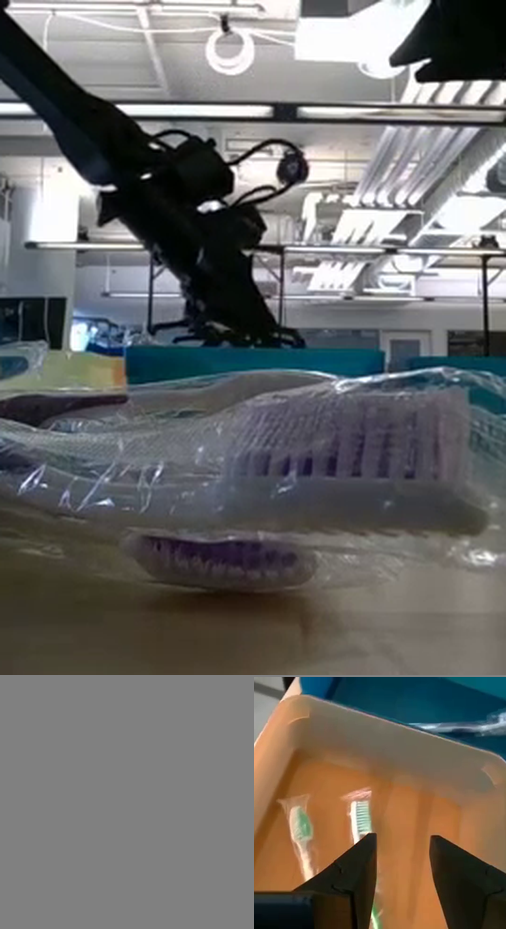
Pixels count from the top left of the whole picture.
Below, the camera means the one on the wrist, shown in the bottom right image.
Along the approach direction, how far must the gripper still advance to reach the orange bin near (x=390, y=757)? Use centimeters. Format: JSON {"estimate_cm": 12.2}
